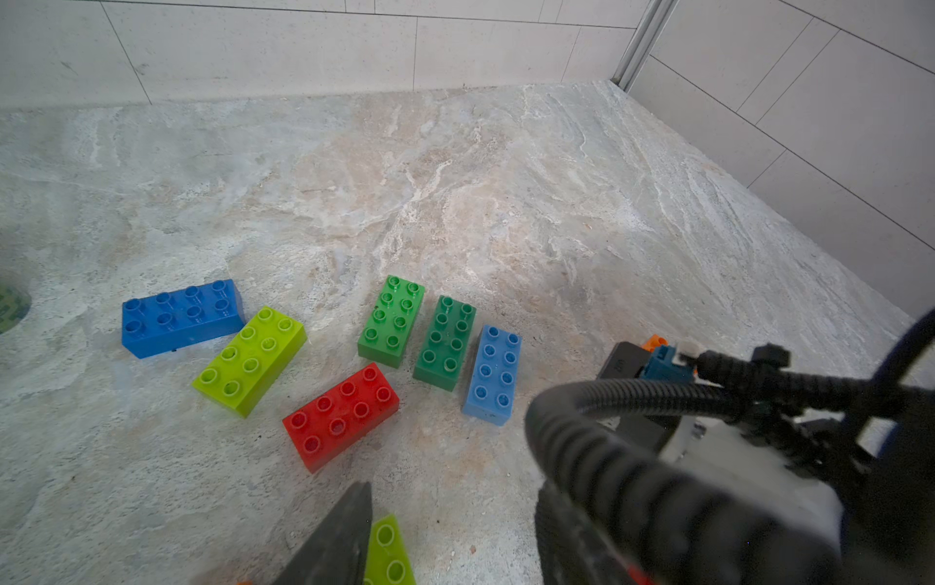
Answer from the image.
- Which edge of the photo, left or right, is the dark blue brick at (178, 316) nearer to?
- left
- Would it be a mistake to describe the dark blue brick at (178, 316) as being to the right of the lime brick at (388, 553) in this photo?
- yes
